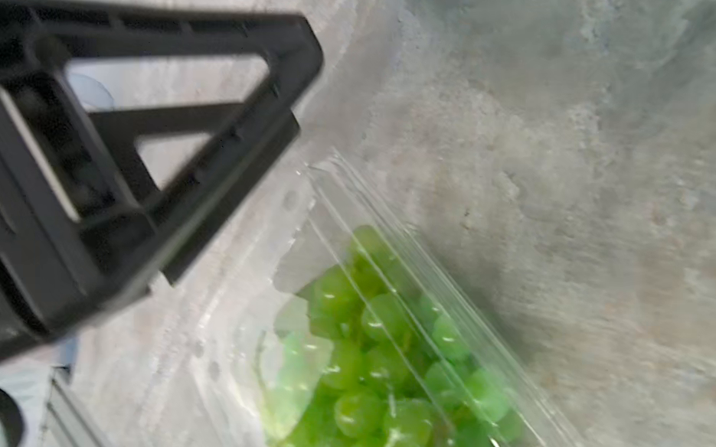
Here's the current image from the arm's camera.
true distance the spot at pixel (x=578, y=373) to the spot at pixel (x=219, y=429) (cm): 29
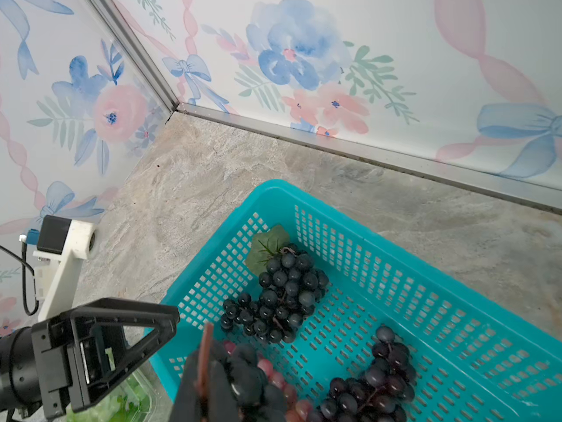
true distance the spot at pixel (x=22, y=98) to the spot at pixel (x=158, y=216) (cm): 34
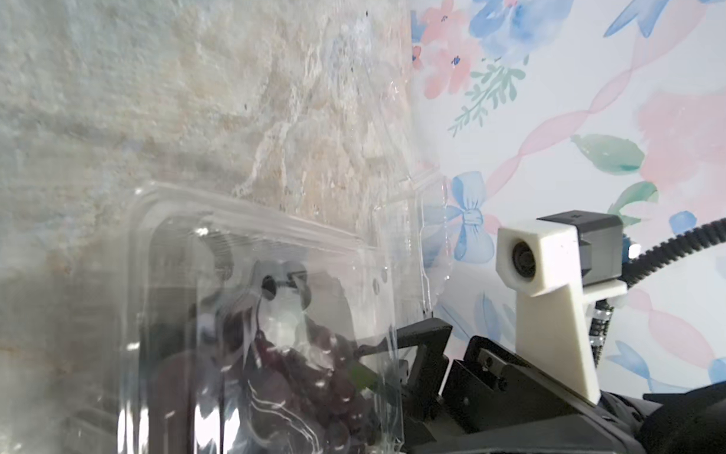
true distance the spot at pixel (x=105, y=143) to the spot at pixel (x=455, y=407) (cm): 24
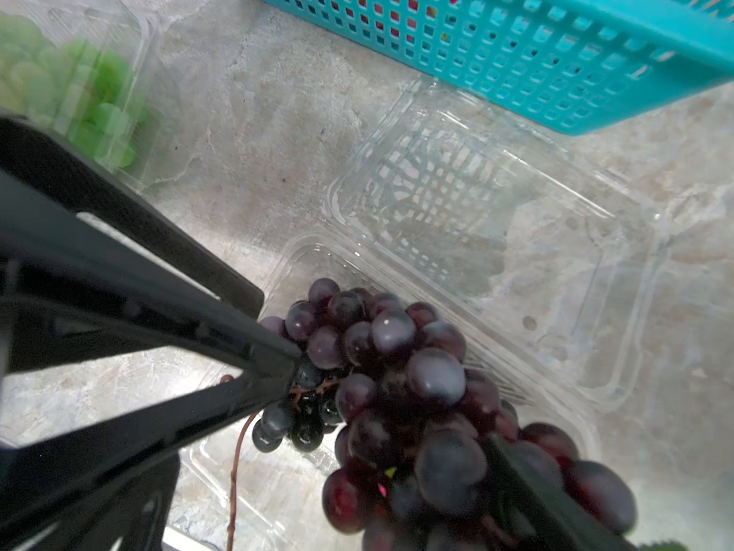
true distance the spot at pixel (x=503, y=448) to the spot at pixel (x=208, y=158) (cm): 25
